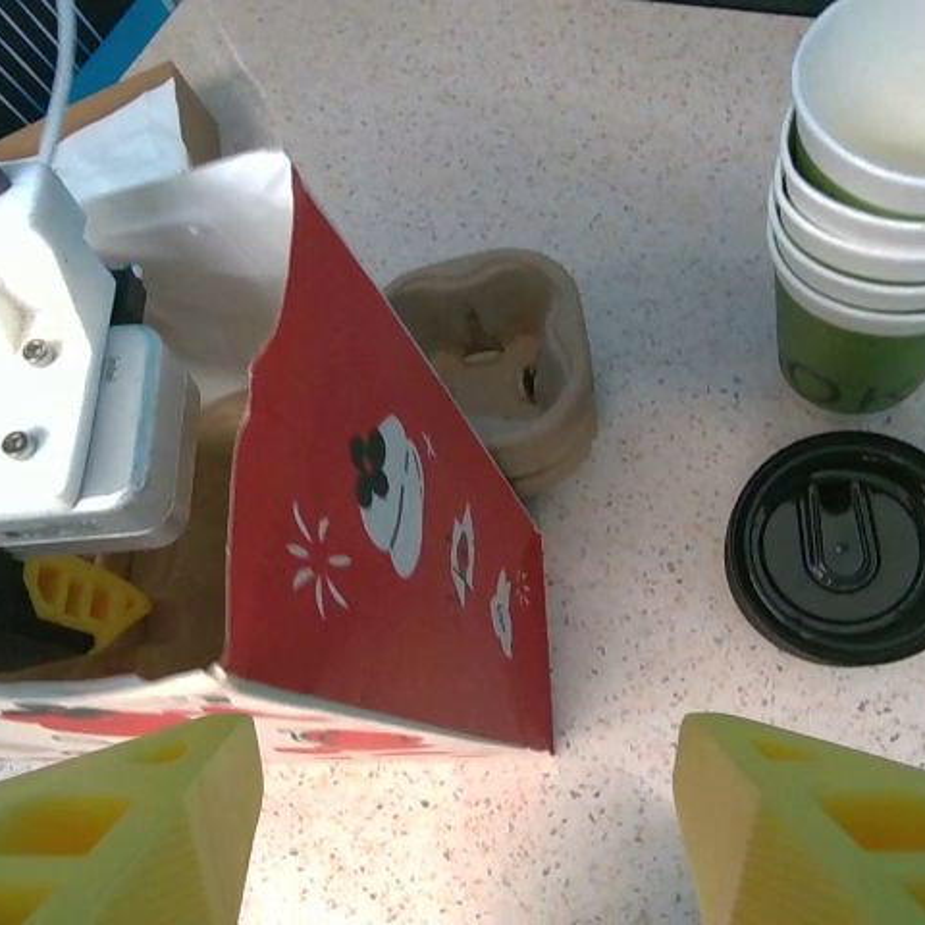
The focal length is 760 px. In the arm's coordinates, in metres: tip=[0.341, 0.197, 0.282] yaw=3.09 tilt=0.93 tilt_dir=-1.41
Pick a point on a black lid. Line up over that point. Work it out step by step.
Black lid: pixel (854, 548)
Where the gripper would land: (636, 805)
Offset right in the picture ≈ 0.100 m
Offset up in the picture ≈ 0.091 m
Picture right, in the arm's axes = (cos(yaw), sin(yaw)) = (cos(3.09), sin(3.09)) = (-0.999, 0.052)
Picture up, in the arm's axes = (-sin(yaw), cos(yaw)) = (-0.052, -0.999)
Move = offset right · picture right + offset up · picture up = 0.100 · (-0.999, 0.052) + 0.091 · (-0.052, -0.999) = (-0.105, -0.086) m
Target = tip + move = (0.341, 0.197) + (-0.105, -0.086) = (0.236, 0.111) m
Distance to move = √((-0.105)² + (-0.086)²) = 0.136 m
Lined up to begin with (within 0.02 m)? 0.136 ≥ 0.02, so no
